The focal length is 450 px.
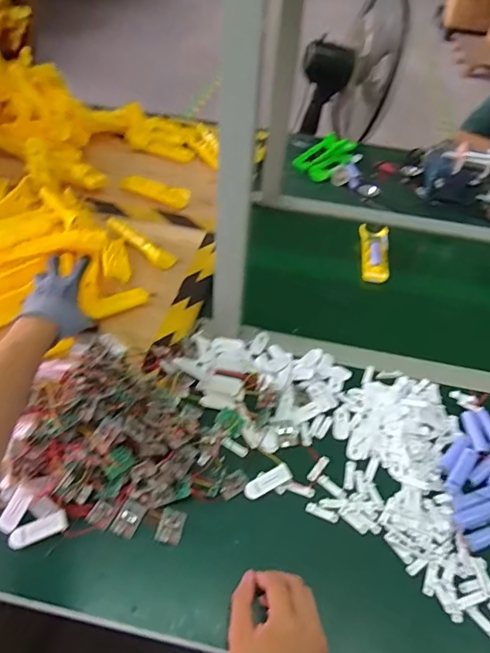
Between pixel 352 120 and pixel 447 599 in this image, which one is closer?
pixel 447 599

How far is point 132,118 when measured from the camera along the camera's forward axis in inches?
43.41

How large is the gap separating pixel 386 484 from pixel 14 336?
0.478 metres

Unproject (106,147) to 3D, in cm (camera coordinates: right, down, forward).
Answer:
(-33.9, -43.9, 110.8)

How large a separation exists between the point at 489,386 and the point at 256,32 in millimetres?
550

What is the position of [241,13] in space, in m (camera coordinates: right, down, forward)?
(-0.003, -0.285, 0.413)

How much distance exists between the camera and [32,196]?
0.906 meters

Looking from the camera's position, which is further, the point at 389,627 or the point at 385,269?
the point at 385,269

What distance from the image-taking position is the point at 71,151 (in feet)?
3.318

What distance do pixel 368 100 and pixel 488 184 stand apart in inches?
16.39

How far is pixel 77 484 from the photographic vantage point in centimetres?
51.7

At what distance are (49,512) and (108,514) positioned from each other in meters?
0.065

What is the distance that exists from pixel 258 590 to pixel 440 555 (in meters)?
0.217

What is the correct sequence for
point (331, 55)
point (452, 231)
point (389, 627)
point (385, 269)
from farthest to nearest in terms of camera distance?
point (331, 55)
point (452, 231)
point (385, 269)
point (389, 627)

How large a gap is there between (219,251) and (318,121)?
3.178 ft

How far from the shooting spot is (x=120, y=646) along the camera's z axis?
0.988m

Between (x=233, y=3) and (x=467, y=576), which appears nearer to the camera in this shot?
(x=233, y=3)

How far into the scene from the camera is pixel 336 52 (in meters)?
1.223

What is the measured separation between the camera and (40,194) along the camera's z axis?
894 mm

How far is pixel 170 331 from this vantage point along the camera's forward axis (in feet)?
2.336

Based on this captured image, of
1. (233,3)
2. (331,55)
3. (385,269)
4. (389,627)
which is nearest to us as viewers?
(233,3)

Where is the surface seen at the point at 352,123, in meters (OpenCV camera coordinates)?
(0.320, -0.603, 1.347)

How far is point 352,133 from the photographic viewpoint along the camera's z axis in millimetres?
1363
